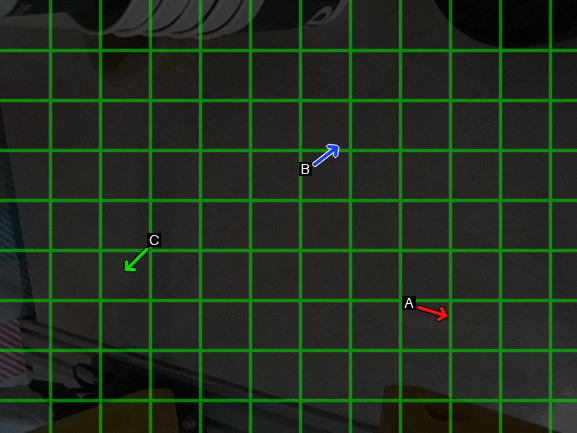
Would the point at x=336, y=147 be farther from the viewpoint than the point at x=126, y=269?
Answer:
No
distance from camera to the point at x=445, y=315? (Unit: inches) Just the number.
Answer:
15.0
